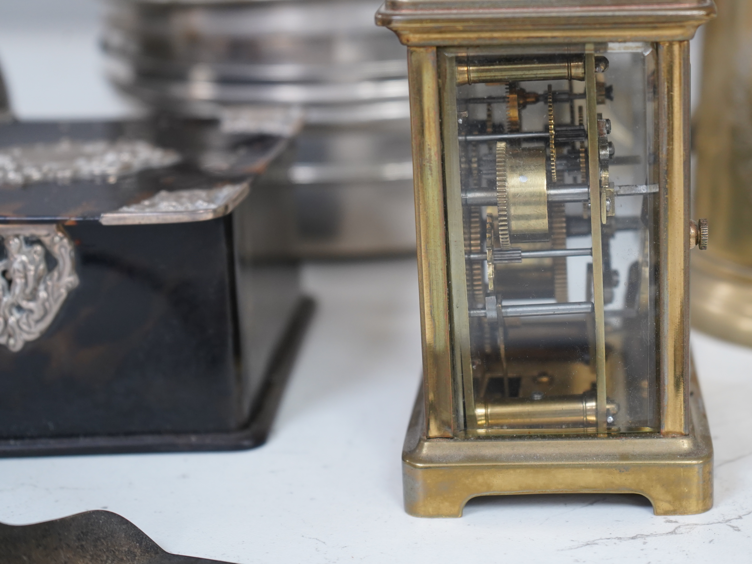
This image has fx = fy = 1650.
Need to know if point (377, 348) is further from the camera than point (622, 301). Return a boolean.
True
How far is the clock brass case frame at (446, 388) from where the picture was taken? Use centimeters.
34.7 centimetres
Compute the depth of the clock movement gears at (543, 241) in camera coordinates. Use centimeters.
34.5 centimetres
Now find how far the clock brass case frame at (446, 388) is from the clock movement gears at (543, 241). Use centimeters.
3.7 centimetres
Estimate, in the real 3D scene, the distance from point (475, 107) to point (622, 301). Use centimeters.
5.3 centimetres
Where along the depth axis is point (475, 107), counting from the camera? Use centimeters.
34.1 centimetres
